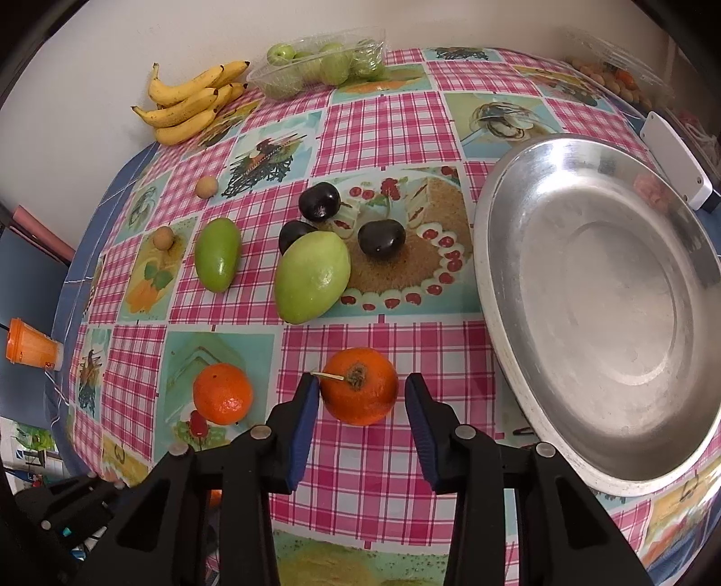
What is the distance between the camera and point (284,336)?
167 mm
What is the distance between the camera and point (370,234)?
154 mm
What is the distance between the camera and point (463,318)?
143 mm
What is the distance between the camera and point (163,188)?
299 mm
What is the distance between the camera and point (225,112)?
349 mm
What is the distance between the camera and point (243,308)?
183 mm
